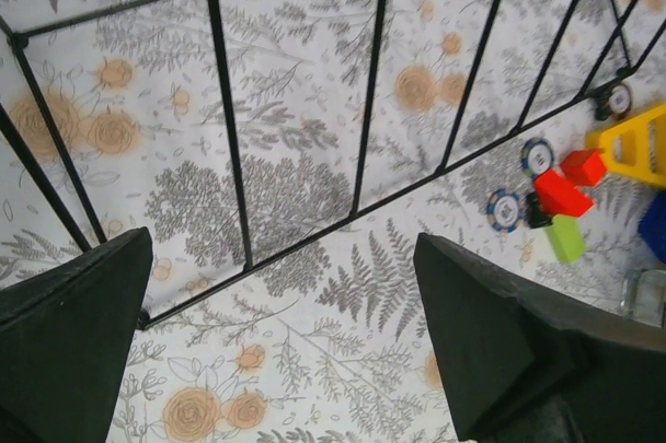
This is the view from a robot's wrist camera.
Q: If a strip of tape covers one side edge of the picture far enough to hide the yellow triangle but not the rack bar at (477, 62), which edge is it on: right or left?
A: Right.
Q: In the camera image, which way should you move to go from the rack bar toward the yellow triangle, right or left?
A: Right.
